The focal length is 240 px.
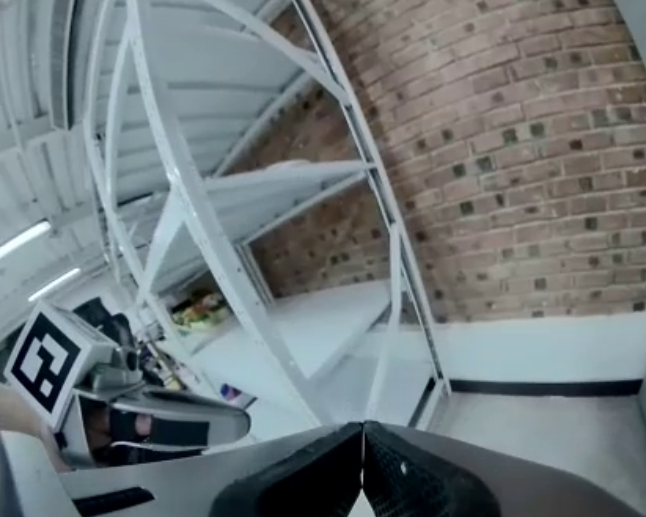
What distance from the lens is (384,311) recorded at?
0.692m

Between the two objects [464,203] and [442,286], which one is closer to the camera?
[464,203]

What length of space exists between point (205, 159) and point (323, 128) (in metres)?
0.619

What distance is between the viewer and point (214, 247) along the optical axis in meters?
0.348

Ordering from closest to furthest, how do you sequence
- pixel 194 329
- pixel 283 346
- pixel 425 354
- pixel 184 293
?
pixel 283 346, pixel 425 354, pixel 194 329, pixel 184 293

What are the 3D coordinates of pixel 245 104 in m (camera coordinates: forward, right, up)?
(0.870, -0.304, 0.599)

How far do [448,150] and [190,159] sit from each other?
0.691m

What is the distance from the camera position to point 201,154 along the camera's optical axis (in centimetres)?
108.4

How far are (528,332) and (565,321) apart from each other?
5.44 inches

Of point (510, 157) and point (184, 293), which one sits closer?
point (510, 157)

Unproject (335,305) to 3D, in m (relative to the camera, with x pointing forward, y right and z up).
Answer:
(0.870, 0.045, -0.174)

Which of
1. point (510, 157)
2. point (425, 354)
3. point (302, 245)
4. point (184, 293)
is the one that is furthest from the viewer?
point (184, 293)

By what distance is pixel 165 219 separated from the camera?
17.06 inches

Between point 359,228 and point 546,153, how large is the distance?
27.58 inches

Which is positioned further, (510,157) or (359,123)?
(359,123)

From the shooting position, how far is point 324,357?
1.719ft

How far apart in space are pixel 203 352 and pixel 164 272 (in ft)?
1.571

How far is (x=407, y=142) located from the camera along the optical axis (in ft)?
2.438

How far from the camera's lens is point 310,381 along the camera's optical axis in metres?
0.452

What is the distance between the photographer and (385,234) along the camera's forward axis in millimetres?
913

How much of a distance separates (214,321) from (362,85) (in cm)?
156.3

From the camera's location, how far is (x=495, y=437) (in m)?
0.560

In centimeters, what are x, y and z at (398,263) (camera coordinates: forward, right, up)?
(70.7, 23.0, -1.0)
